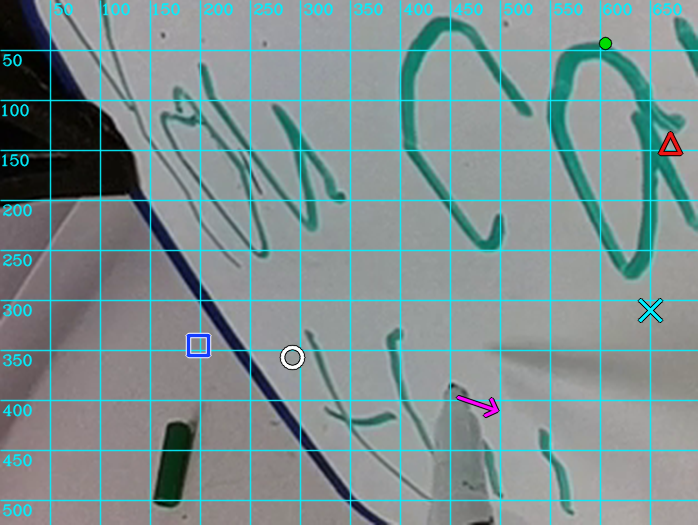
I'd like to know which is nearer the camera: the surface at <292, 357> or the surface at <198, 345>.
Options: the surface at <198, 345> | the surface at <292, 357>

the surface at <292, 357>

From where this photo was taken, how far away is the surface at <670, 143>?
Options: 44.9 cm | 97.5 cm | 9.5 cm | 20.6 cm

9.5 cm

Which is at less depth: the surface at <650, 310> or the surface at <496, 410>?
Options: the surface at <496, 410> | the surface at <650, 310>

the surface at <650, 310>

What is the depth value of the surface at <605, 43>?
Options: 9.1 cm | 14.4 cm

9.1 cm

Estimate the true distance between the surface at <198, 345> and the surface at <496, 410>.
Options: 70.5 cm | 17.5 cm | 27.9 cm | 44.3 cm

27.9 cm

